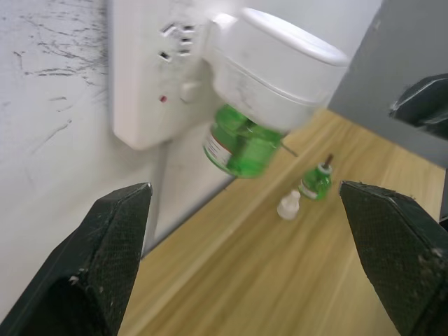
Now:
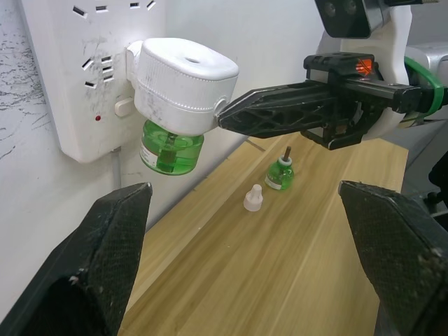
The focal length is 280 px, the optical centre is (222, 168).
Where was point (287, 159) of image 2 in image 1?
[327, 167]
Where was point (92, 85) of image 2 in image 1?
[167, 57]
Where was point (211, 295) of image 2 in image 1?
[243, 306]
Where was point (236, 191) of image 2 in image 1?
[269, 195]
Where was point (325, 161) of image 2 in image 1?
[360, 172]
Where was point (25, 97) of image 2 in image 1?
[92, 64]
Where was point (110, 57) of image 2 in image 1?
[193, 27]
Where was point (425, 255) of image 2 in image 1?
on the gripper
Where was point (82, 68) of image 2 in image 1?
[163, 33]
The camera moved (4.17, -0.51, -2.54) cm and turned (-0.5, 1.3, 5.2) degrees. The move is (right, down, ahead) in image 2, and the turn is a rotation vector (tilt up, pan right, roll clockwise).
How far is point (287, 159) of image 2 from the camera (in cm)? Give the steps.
In image 1: (327, 167)
Lens distortion: small
Without the rotation = (327, 167) rotated by (0.5, -1.3, -5.2) degrees = (319, 155)
Shift in x = 319 - 287 = 32 px
Pixels from centre = 319 - 222 = 97 px
Depth = (focal length · move right - pixels from centre · move ahead) / shift = (280 · 4.17 - 97 · (-2.54)) / 32 = (1167.6 - (-246.38)) / 32 = 1413.98 / 32 = 44.2 cm
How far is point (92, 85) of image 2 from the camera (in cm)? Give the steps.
In image 1: (167, 57)
Lens distortion: small
Without the rotation = (167, 57) rotated by (0.5, -1.3, -5.2) degrees = (150, 59)
Shift in x = 150 - 92 = 58 px
Pixels from centre = 150 - 222 = -72 px
Depth = (focal length · move right - pixels from centre · move ahead) / shift = (280 · 4.17 - (-72) · (-2.54)) / 58 = (1167.6 - 182.88) / 58 = 984.72 / 58 = 17.0 cm
